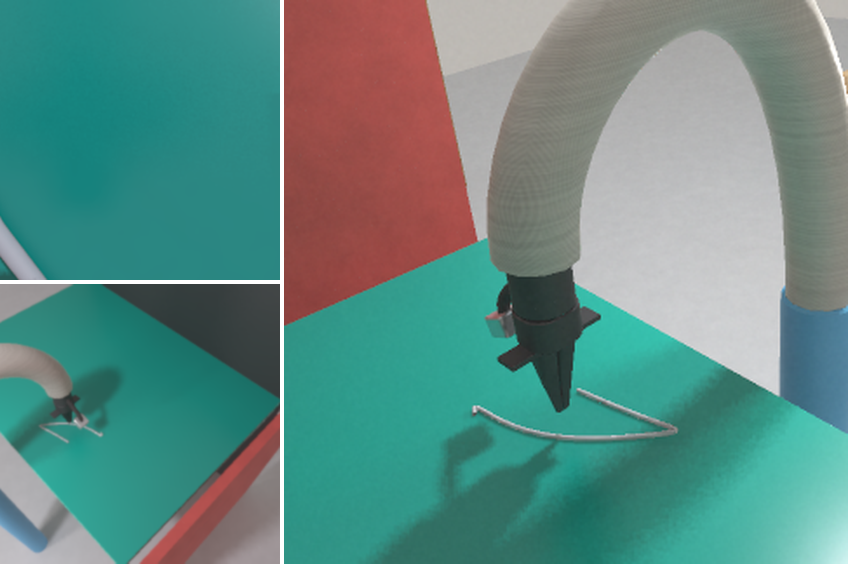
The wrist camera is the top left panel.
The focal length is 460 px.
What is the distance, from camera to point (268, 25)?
9.4cm

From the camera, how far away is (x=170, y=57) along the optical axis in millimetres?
93

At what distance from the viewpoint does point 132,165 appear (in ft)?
0.33

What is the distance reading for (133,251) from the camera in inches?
4.25

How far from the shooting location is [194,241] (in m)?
0.11

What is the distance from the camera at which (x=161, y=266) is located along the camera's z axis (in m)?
0.11

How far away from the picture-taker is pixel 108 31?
0.09 metres

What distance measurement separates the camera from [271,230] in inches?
4.33

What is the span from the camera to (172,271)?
111mm
